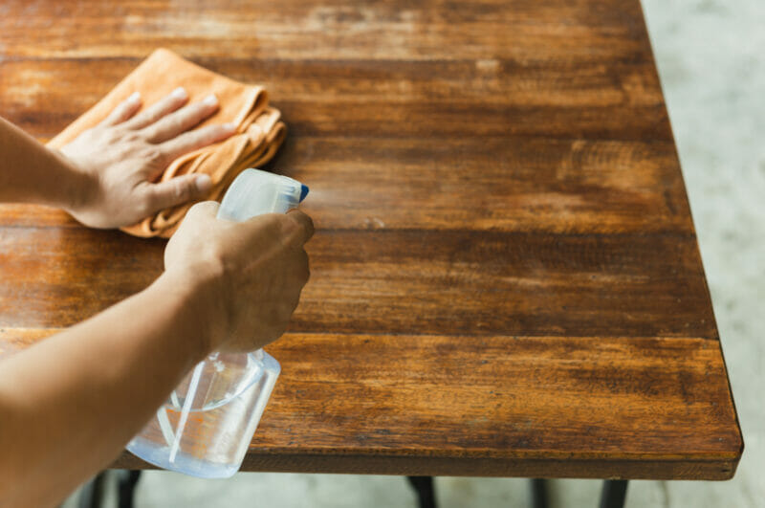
Taking depth into account, the folded cleaning rag at <203, 160> and the spot at <283, 260> are 24.1 centimeters apart.
The estimated depth of the folded cleaning rag from the camera is 102.5 centimeters.
Between the spot at <110, 52> and the spot at <421, 256>, the distance is 41.7 centimeters.
The distance from the camera to the spot at <228, 149> is 103.2 centimeters.
From the look of it, the spot at <110, 52> is 115.4 centimeters from the camera.
When the spot at <283, 260> and the spot at <421, 256> are compared by distance to the camera, the closer is the spot at <283, 260>.
